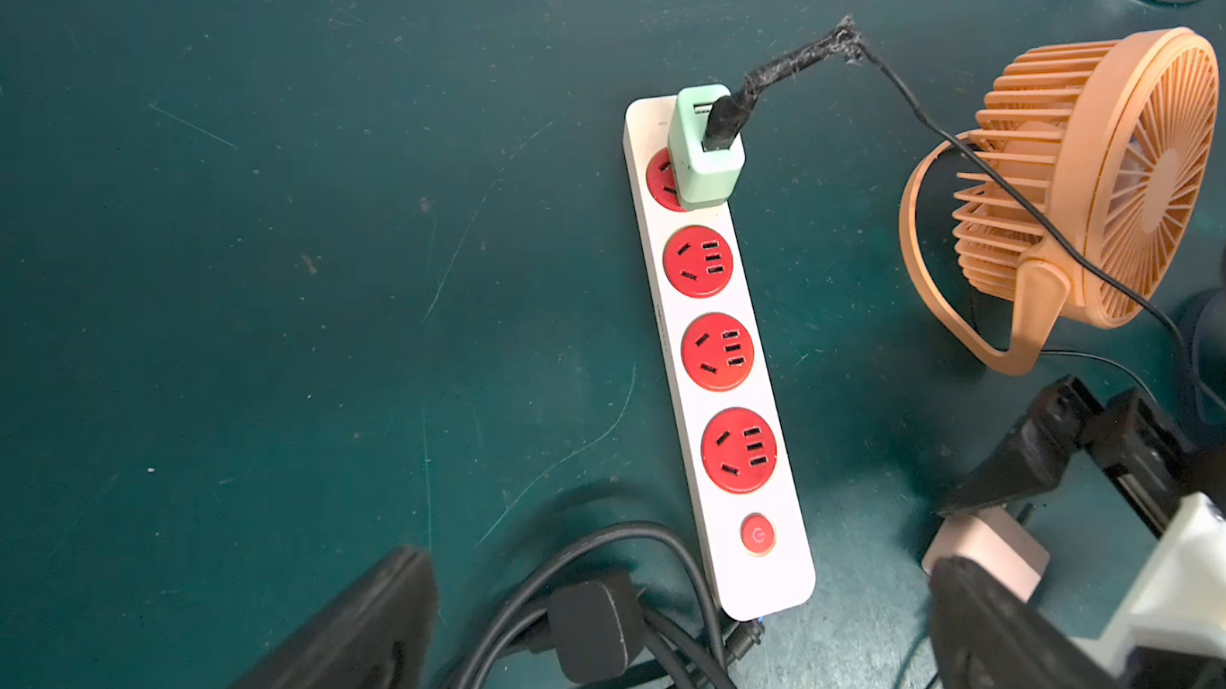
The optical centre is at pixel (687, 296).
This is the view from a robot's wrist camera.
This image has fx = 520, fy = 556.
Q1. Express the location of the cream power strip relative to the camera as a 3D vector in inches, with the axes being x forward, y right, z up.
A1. (9.9, 0.7, -1.1)

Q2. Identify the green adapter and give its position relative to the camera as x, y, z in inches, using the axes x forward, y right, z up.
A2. (9.1, 0.3, 2.1)

